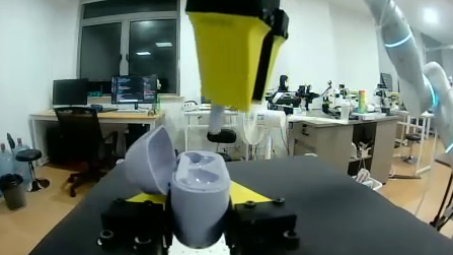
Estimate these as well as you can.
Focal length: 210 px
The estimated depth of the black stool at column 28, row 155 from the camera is 156.9 centimeters.
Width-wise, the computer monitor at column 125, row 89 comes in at 32.5 centimeters.
